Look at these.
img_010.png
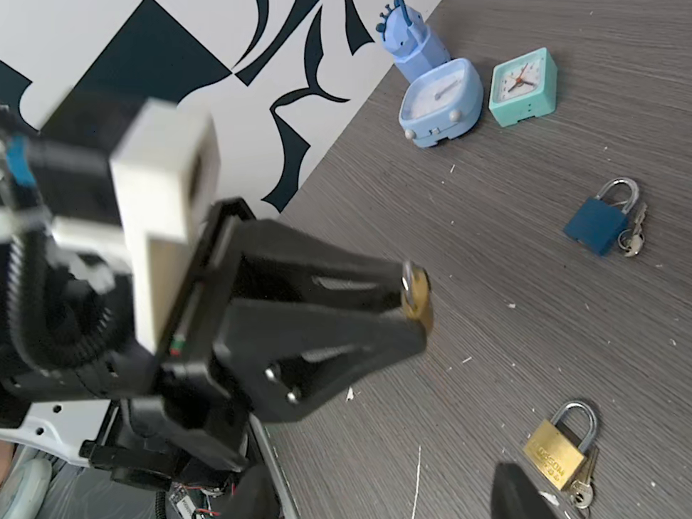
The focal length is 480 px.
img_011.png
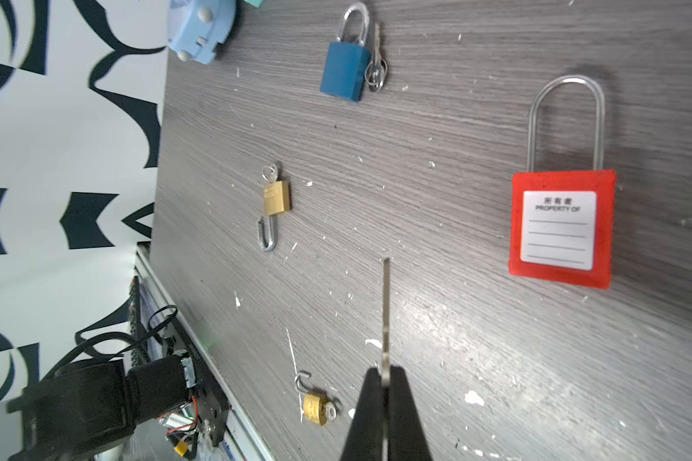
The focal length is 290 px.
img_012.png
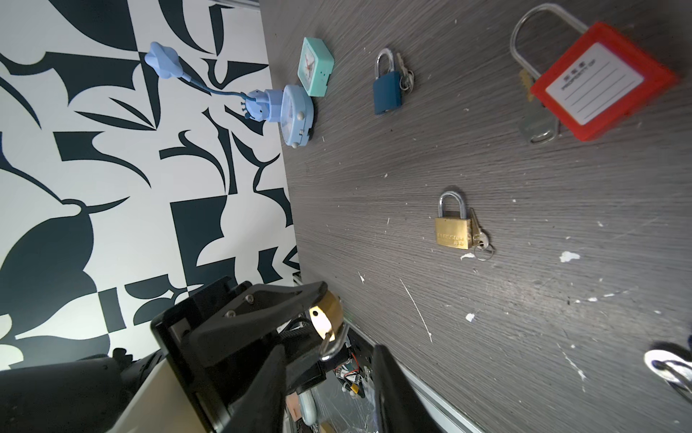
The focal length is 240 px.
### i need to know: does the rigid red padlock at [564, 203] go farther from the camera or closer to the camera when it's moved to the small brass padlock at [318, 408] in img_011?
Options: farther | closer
farther

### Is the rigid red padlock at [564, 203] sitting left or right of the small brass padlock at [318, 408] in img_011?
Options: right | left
right

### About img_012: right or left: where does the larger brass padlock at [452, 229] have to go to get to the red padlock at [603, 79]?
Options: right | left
right

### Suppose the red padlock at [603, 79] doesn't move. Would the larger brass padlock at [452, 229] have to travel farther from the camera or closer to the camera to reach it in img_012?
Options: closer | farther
closer

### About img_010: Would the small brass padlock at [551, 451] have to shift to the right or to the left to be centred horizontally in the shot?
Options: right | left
left

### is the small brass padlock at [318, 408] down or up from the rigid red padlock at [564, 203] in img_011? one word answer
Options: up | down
down

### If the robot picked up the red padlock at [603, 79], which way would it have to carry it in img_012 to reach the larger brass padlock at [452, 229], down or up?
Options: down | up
down

